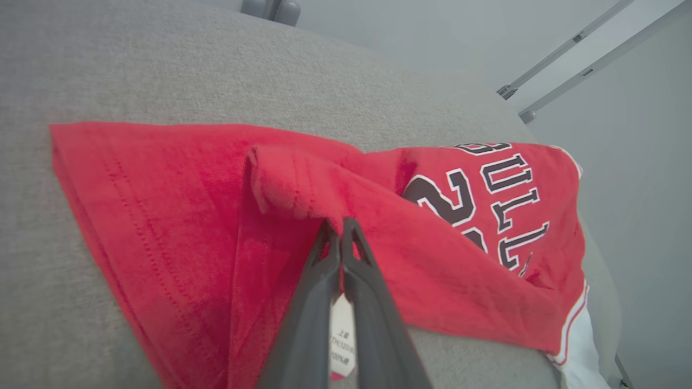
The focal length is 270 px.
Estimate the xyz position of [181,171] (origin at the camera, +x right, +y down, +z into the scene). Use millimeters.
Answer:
(-76, -16, 122)

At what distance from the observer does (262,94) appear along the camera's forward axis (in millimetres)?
186

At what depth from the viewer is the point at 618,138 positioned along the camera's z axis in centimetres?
67.6

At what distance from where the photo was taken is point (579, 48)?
27.42 inches

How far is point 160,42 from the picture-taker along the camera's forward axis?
16.3 cm

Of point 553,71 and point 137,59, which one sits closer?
point 137,59

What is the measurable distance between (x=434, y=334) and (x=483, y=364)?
5.1cm

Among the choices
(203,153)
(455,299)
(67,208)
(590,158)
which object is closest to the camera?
(67,208)

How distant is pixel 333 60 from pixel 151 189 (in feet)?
0.731

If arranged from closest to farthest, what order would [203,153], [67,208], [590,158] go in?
[67,208], [203,153], [590,158]

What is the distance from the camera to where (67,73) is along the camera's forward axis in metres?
0.123

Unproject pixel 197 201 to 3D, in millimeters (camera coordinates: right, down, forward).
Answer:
(-68, -2, 121)

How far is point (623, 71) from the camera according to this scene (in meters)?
0.641

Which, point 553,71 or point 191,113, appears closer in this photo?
point 191,113

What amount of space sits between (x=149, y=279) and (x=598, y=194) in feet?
3.367

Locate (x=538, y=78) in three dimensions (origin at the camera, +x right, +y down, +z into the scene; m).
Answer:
(0.591, -0.394, 0.783)

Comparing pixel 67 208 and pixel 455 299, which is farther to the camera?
pixel 455 299

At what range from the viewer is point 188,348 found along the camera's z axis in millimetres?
98

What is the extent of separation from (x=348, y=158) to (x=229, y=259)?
0.094 metres

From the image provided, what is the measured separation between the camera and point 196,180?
0.406 ft

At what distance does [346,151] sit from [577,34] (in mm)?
965

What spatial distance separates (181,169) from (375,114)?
7.22 inches

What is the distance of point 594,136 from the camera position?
71.1cm
